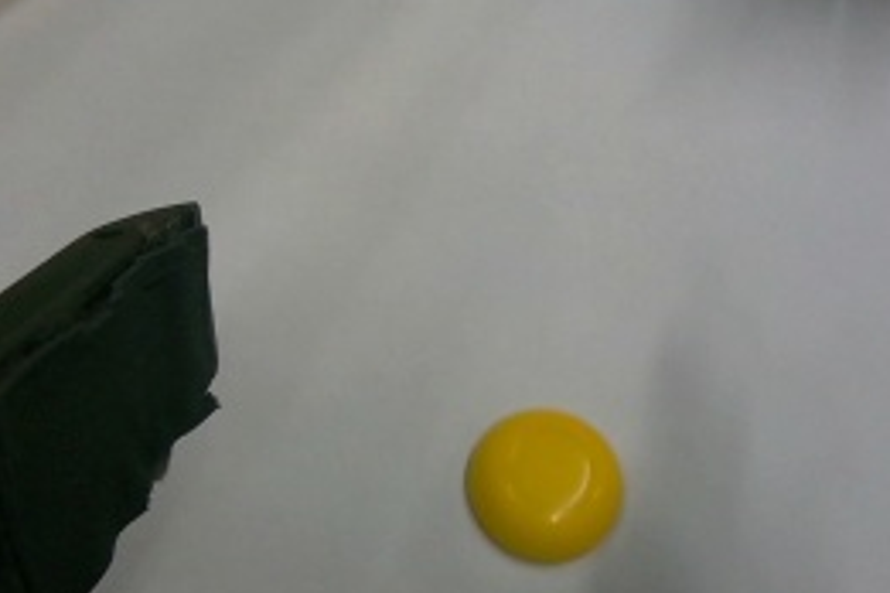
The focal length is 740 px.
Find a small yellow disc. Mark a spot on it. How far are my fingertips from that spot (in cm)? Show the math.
Where the fingertips would meet: at (568, 251), depth ~ 11.2 cm
Small yellow disc: at (543, 472), depth ~ 13.8 cm
Forward = object depth - fingertip depth = 13.8 - 11.2 = 2.6 cm
Right of the fingertips ~ -0.2 cm
Down from the fingertips ~ 4.3 cm
Distance = sqrt(forward**2 + right**2 + down**2) = sqrt(2.6**2 + (-0.2)**2 + 4.3**2) = 5.0 cm
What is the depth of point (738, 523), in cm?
14.0
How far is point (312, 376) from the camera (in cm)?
15.3
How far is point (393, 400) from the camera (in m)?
0.151
